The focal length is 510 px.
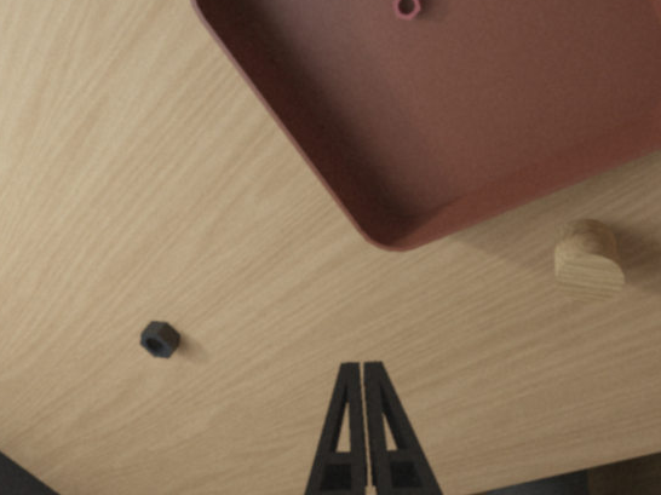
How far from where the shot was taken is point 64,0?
1.054 feet

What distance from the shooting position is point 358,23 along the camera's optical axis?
27.1 cm

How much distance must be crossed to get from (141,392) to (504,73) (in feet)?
1.66

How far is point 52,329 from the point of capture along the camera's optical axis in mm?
560

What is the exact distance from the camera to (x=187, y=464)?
643 mm

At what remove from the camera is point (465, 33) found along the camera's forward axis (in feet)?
0.84

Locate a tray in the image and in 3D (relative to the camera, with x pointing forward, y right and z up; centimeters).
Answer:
(473,72), at (26.7, 7.7, 9.4)

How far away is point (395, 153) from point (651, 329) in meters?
0.20

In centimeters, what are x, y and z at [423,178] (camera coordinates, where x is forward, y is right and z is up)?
(31.3, 5.8, 4.3)

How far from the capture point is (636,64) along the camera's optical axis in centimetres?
24.2

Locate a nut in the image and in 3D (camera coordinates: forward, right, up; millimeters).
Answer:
(398, 7), at (255, 35, 124)

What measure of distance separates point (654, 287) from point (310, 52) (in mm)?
251

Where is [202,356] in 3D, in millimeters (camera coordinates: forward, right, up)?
(501, -124, -105)

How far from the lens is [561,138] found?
0.27 m

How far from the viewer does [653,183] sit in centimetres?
27.5
